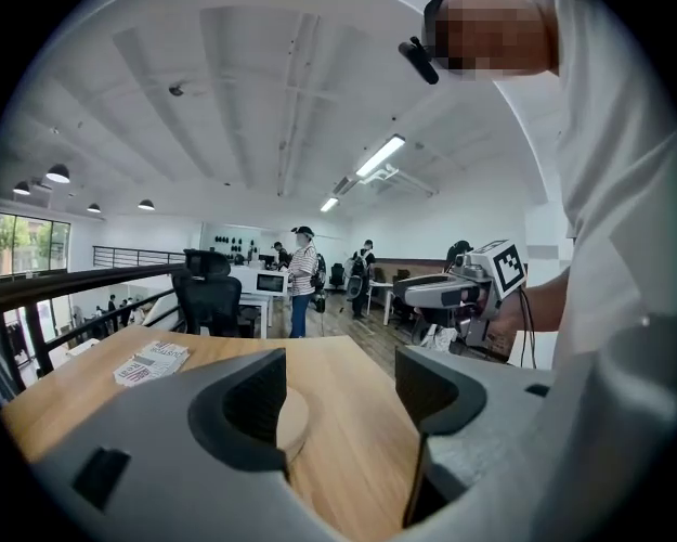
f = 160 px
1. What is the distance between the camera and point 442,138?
1.80 m
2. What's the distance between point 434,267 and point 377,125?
2.68 m
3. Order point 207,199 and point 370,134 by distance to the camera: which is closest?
point 370,134
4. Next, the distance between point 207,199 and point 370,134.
5.36 m
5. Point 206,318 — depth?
0.92 m
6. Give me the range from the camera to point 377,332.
2.79 m
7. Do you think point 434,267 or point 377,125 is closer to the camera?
point 377,125
